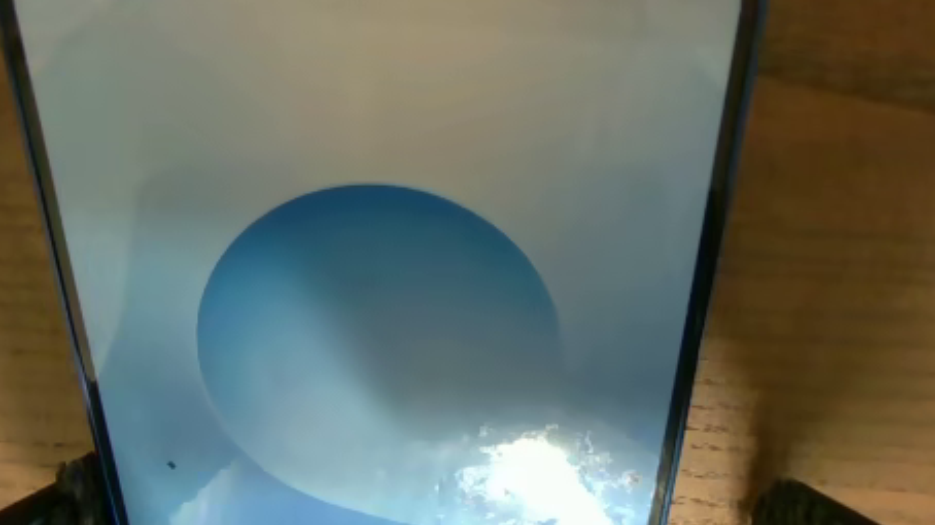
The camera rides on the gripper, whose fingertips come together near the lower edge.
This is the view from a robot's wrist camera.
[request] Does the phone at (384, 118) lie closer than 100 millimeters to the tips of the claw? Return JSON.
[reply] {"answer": true}
